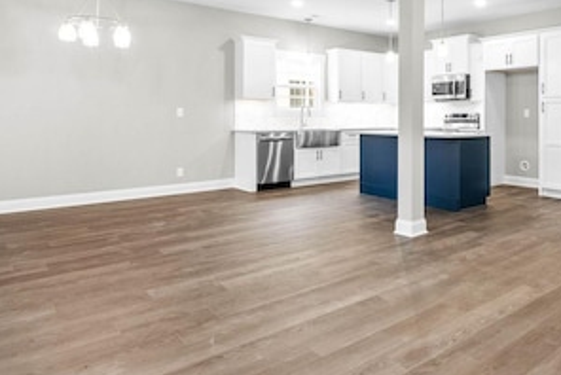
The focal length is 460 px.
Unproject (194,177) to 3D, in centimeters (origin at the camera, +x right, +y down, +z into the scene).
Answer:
(-116, -22, 734)

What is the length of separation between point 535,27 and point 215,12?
4.91 meters

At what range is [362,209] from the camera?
551 cm

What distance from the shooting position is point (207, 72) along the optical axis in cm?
717

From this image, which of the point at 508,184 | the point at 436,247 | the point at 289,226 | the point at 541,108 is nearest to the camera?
the point at 436,247

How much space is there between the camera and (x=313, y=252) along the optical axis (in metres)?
3.93

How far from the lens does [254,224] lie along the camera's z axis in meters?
5.06

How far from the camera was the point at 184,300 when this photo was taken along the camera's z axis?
3.17 m

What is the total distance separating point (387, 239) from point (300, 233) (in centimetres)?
86

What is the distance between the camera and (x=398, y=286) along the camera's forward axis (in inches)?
120

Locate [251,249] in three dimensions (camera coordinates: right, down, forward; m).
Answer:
(-0.18, 0.49, 4.17)

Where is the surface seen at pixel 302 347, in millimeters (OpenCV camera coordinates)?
(148, 766, 2430)

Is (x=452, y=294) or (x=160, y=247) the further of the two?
(x=160, y=247)

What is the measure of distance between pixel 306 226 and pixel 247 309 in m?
1.97

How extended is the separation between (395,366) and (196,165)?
18.2 feet

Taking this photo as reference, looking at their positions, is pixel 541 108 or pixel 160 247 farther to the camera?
pixel 541 108

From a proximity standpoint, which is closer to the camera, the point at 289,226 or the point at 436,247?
the point at 436,247

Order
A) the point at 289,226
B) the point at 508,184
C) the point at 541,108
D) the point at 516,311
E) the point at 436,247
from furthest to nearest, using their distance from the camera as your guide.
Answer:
the point at 508,184 > the point at 541,108 > the point at 289,226 > the point at 436,247 > the point at 516,311

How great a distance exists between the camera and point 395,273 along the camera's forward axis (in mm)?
3291

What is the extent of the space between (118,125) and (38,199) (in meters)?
1.21

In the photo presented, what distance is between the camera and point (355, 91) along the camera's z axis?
26.5 ft

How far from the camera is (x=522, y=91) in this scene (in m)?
6.77

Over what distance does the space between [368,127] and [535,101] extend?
318 centimetres
